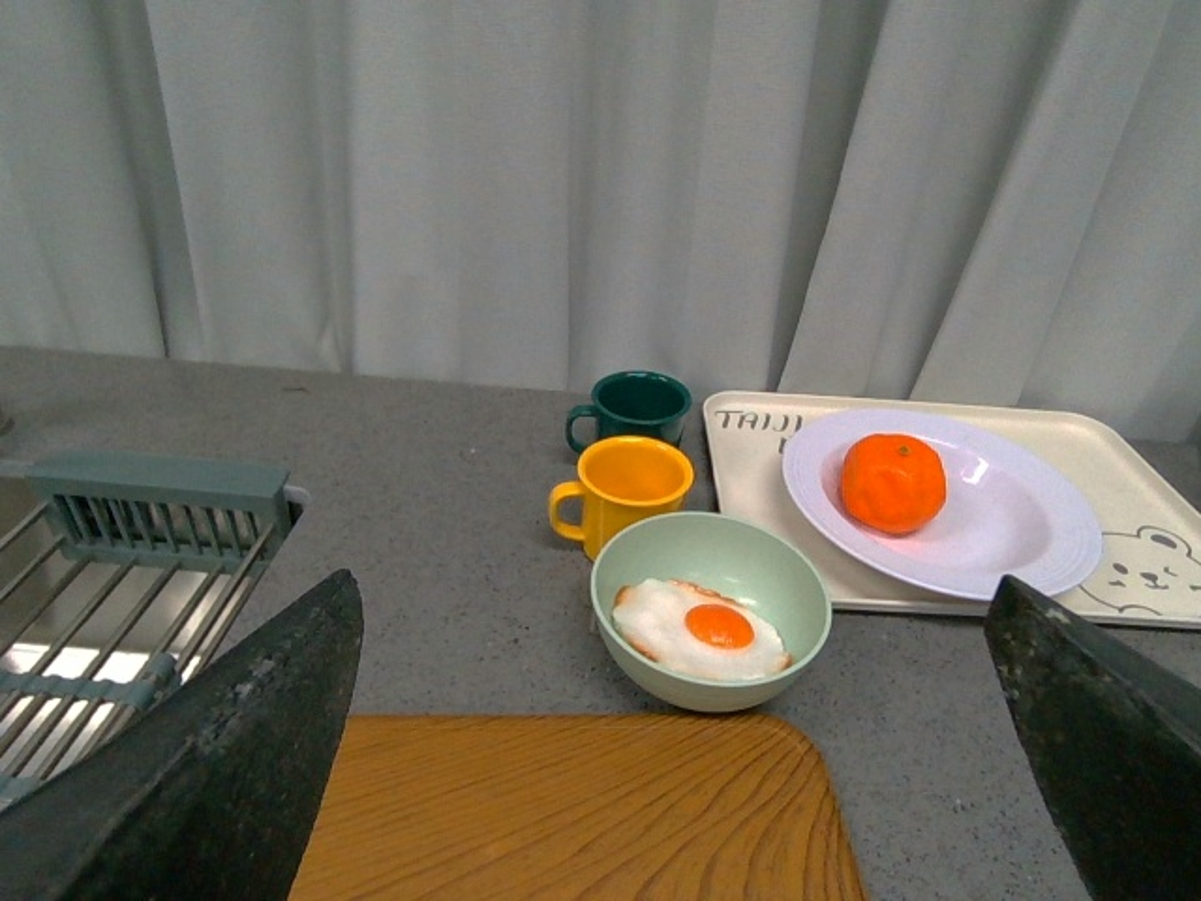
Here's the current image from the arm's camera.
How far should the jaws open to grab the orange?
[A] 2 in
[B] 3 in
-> [B] 3 in
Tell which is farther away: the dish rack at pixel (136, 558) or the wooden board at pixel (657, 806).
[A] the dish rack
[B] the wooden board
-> [A] the dish rack
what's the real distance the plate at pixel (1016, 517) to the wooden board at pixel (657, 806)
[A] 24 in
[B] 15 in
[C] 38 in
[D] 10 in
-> [B] 15 in
